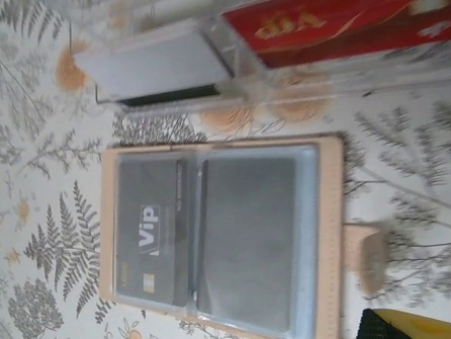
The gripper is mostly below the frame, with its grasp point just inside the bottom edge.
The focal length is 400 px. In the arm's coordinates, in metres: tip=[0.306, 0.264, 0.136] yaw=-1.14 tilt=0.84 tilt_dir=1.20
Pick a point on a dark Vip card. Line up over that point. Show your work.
Dark Vip card: pixel (153, 209)
Going straight down, the gripper lands at: (326, 278)
Gap right in the image ≈ -0.100 m
Gap up in the image ≈ 0.036 m
Image right, in the arm's axes = (cos(yaw), sin(yaw)) = (cos(-1.14), sin(-1.14)) = (0.418, -0.909)
Image up, in the arm's axes = (-sin(yaw), cos(yaw)) = (0.909, 0.418)
Move = gap right × image right + gap up × image up = -0.100 × (0.418, -0.909) + 0.036 × (0.909, 0.418) = (-0.009, 0.106) m
Goal = tip + move = (0.306, 0.264) + (-0.009, 0.106) = (0.297, 0.370) m
Length of the move = √((-0.009)² + 0.106²) = 0.106 m
Lined up before moving (within 0.02 m)? 0.106 ≥ 0.02, so no
